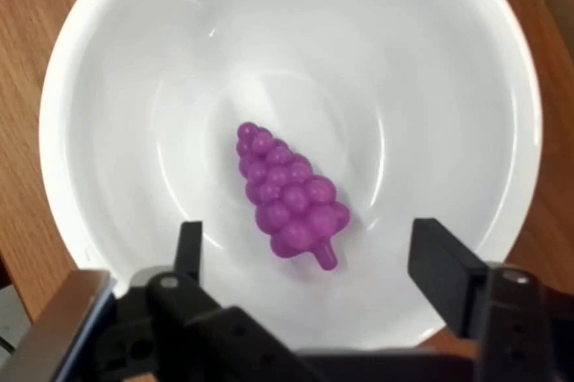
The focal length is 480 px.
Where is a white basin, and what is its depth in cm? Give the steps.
Location: (72, 149)
Endpoints: (40, 151), (540, 151)
Apparent span = 540 - 40 = 500 px
Real span ≈ 20.5 cm
Distance from the camera = focal length × real span / apparent span = 480 × 20.5 / 500 = 19.7 cm
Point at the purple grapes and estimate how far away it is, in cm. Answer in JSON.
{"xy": [294, 196], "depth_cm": 23.7}
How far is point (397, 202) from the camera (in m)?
0.244
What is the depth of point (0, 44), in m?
0.278
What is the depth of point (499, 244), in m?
0.194
